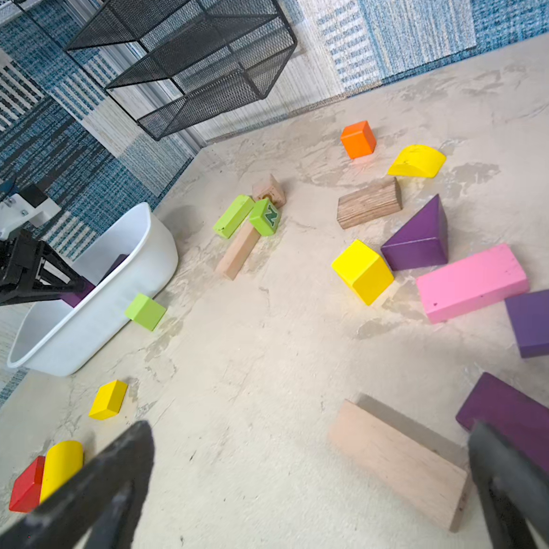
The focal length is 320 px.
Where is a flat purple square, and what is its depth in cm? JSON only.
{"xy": [547, 321], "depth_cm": 16.8}
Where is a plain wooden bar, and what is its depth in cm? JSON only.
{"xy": [399, 464], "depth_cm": 16.7}
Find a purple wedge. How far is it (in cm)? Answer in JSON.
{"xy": [417, 239], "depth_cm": 22.5}
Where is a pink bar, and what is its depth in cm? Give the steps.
Pixel: (471, 281)
Endpoints: (463, 259), (481, 308)
Apparent span = √((481 - 463)² + (308 - 259)²) = 52 px
Physical span ≈ 3.1 cm
Distance = focal length × physical span / apparent span = 320 × 3.1 / 52 = 19.1 cm
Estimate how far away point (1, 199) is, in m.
0.56
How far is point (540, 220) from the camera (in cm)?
21.8
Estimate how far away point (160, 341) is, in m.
0.38
